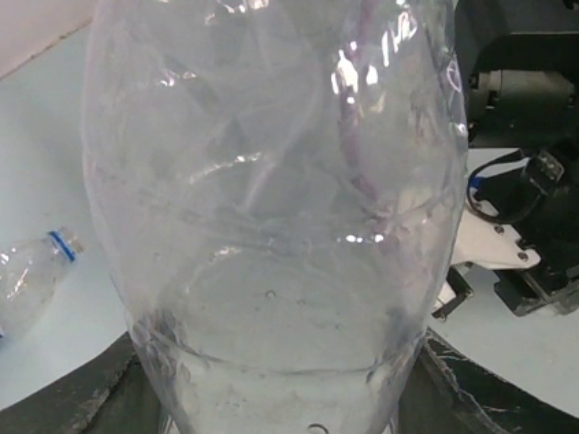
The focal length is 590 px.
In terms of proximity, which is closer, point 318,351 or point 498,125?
point 318,351

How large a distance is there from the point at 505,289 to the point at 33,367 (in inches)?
13.93

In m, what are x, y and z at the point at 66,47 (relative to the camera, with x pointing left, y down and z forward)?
(0.255, -0.193, 0.684)

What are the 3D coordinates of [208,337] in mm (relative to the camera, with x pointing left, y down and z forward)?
(12, 18, 85)

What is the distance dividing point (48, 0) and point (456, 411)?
0.713 meters

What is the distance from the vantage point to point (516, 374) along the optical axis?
15.40 inches

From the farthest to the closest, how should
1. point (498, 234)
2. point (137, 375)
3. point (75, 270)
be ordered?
point (75, 270)
point (498, 234)
point (137, 375)

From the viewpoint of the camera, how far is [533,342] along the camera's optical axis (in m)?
0.402

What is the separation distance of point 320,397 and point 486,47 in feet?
0.583

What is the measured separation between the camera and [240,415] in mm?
90

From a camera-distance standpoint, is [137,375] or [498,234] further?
[498,234]

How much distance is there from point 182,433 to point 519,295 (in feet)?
0.839

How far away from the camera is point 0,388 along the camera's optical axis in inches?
17.63

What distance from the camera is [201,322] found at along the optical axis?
85mm

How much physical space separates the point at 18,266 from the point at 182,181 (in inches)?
17.17

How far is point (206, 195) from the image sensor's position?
0.079 meters

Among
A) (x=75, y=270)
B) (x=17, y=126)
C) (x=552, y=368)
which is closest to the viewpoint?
(x=552, y=368)

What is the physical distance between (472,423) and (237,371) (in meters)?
0.034

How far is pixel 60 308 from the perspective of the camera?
0.478 m

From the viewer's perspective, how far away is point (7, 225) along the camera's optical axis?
541 mm

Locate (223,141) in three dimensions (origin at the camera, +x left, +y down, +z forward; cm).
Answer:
(0.9, -1.0, 7.9)

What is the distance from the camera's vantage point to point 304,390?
88 mm

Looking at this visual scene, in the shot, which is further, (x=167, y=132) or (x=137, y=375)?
(x=137, y=375)
